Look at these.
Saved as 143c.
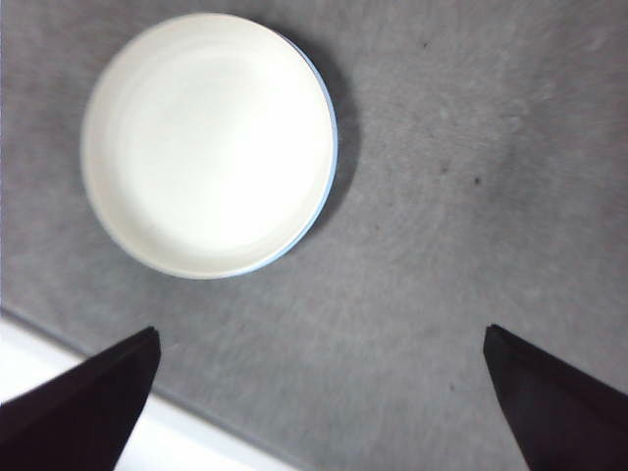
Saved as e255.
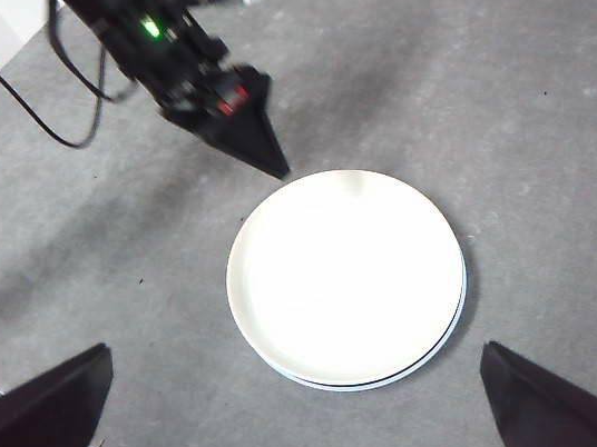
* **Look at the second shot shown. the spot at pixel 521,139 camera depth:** 50 cm.
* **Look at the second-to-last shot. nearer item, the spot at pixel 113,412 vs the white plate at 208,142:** The spot at pixel 113,412.
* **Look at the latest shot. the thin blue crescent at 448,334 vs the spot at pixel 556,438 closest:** The spot at pixel 556,438.
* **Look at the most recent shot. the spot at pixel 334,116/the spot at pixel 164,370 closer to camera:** The spot at pixel 164,370.
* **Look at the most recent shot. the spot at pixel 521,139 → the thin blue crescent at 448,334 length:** 22 cm.
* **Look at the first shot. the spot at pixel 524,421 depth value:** 10 cm.
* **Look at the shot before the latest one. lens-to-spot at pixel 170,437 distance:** 38 cm.
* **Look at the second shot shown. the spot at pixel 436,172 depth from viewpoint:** 50 cm.
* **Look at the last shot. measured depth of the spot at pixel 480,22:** 60 cm.
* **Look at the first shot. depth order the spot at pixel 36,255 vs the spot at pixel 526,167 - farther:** The spot at pixel 36,255.
